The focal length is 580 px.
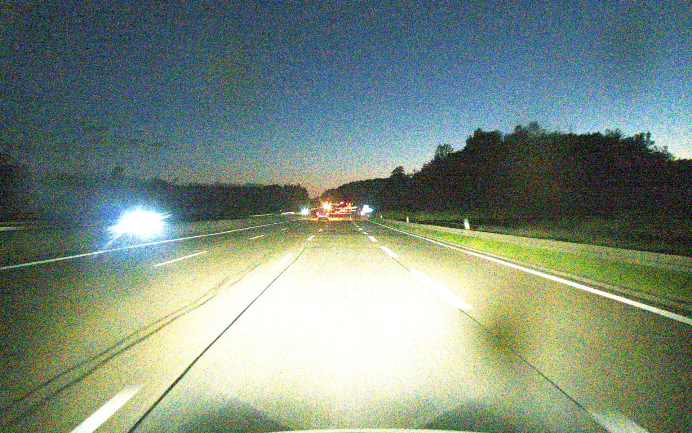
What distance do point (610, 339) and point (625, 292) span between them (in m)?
5.32

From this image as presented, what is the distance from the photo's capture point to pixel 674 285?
11.0m

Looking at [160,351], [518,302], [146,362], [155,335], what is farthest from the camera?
[518,302]

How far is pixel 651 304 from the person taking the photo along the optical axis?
35.0ft

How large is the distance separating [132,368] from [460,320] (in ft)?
15.7

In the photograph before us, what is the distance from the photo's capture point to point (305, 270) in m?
16.3

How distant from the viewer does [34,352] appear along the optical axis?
617 centimetres

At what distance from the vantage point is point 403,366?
6062 mm

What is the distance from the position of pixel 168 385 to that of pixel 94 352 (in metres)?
1.79

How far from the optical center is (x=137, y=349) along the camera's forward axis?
21.9ft

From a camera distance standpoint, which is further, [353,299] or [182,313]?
[353,299]

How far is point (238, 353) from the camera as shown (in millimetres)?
6551

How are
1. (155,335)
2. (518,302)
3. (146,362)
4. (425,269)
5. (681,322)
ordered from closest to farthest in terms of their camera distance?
(146,362), (155,335), (681,322), (518,302), (425,269)

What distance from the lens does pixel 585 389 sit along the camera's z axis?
5.36m

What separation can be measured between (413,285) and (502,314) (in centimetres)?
366

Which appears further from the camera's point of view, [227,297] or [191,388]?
[227,297]

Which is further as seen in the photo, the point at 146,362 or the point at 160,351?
the point at 160,351

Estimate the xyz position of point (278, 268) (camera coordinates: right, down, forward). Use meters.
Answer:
(-2.13, 1.53, 16.83)

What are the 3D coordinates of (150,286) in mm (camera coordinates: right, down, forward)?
(-4305, 1497, 12448)

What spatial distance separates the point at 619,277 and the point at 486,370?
882cm

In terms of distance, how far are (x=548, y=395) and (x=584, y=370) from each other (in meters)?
1.06

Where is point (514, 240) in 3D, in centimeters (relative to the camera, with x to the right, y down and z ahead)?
(626, 102, 2234)

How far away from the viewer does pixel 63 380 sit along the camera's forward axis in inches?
216
